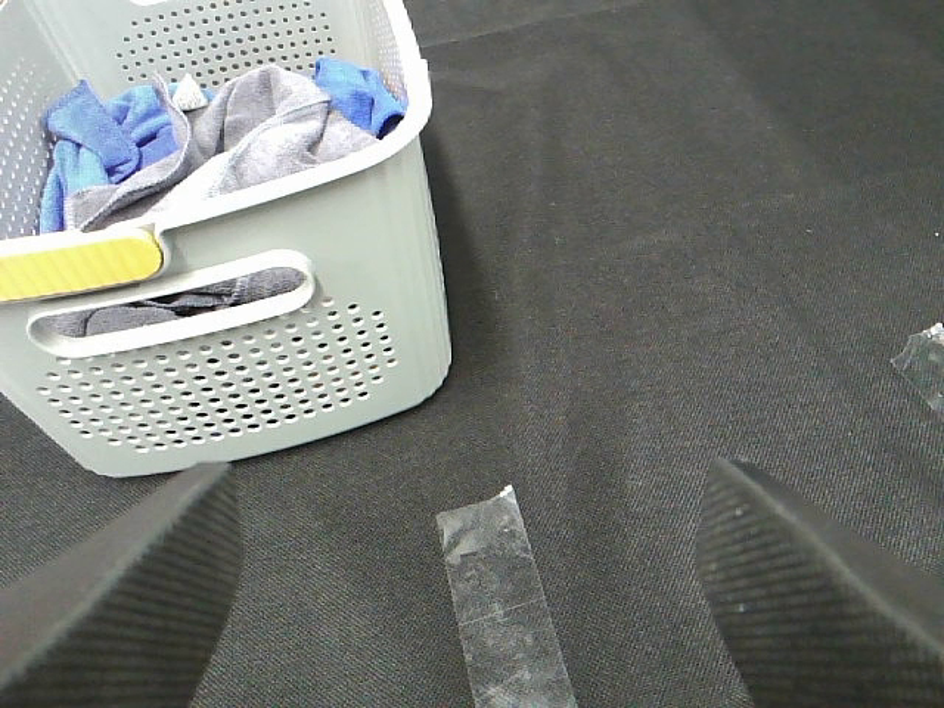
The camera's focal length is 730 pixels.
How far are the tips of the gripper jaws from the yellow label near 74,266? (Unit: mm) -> 226 mm
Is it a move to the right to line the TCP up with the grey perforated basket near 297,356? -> No
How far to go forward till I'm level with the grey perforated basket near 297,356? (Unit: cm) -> 23.5 cm
